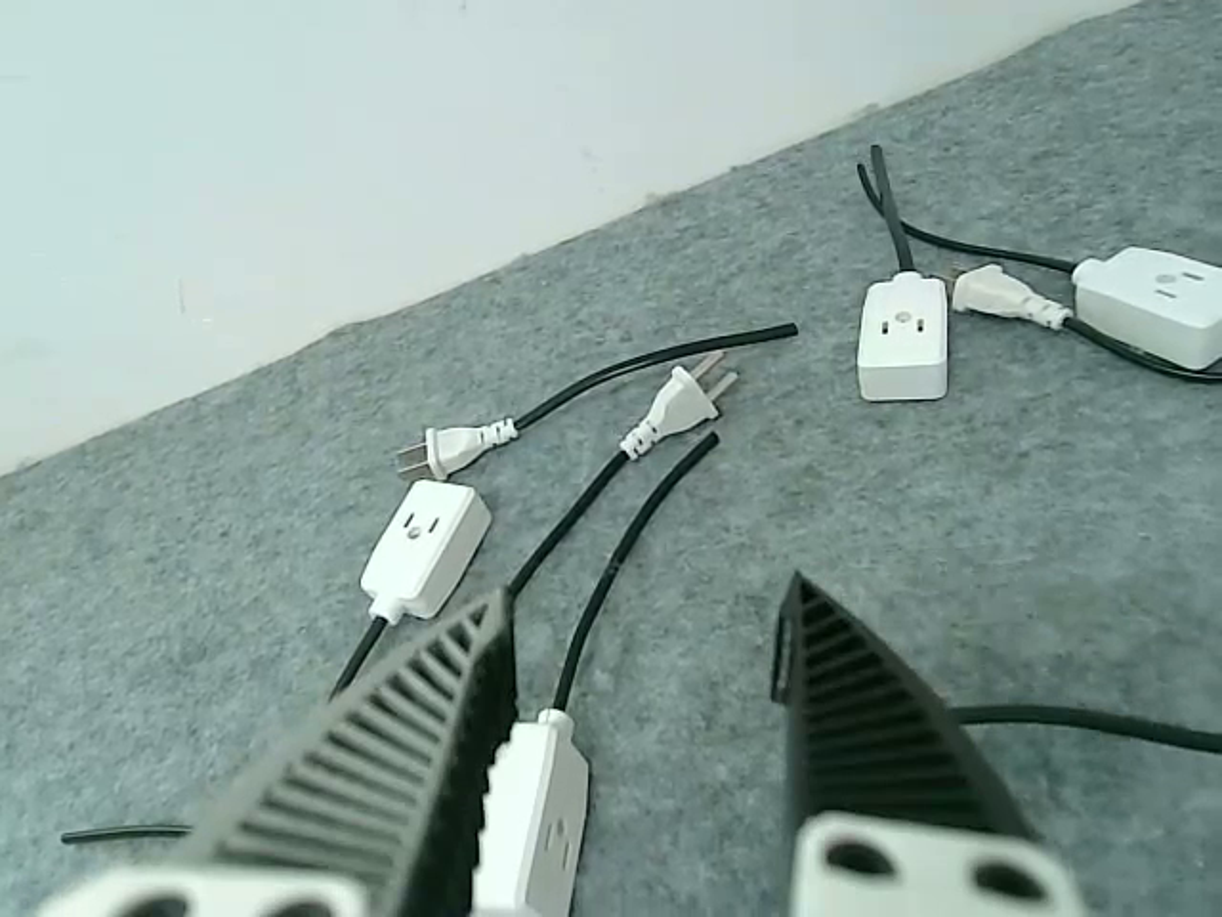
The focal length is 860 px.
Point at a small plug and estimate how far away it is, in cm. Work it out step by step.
Pixel: (680, 405)
Edges: (665, 385), (688, 429)
Size in the image = √((688 - 665)² + (429 - 385)²) = 50 px
Physical size ≈ 2.0 cm
Distance from the camera = focal length · physical size / size in the image = 860 · 2.0 / 50 = 34.4 cm
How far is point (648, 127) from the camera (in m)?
0.447
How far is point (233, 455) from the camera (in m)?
0.428
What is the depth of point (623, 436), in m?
0.351
